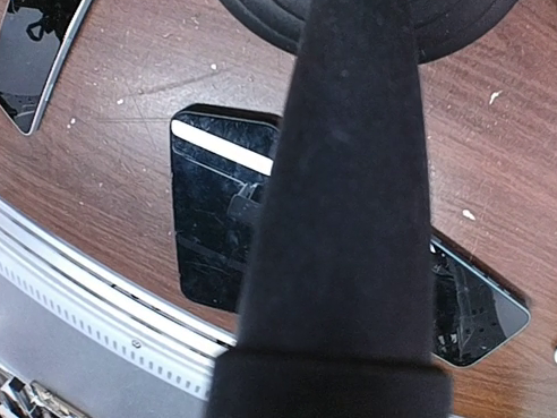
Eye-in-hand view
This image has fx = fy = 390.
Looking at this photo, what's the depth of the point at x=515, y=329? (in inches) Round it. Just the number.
9

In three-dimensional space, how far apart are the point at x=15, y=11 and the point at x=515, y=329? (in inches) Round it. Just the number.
16

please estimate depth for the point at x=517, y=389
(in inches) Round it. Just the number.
10

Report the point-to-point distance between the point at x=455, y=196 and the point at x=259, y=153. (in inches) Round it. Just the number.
4

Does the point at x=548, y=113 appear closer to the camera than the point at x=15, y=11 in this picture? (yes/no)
Yes.

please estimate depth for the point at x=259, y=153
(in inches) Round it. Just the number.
8

